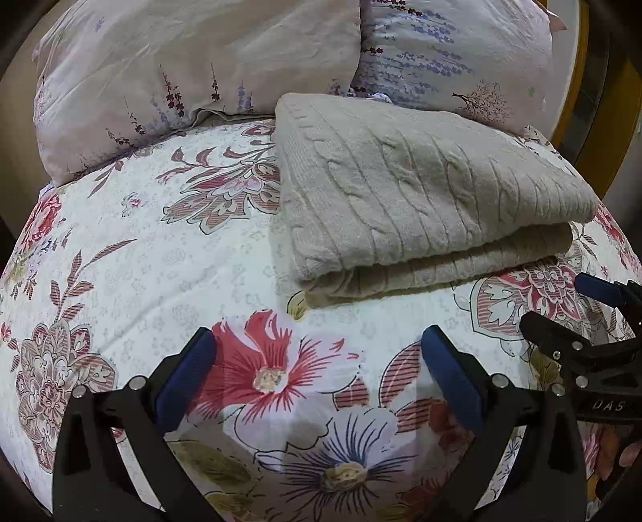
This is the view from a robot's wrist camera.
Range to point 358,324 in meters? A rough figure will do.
0.11 m
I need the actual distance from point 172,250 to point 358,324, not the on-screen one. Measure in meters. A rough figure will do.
0.12 m
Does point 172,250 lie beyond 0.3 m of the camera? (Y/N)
N
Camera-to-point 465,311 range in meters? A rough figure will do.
0.12 m
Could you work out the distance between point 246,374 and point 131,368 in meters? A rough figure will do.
0.07 m
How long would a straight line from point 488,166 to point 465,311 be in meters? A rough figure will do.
0.08 m
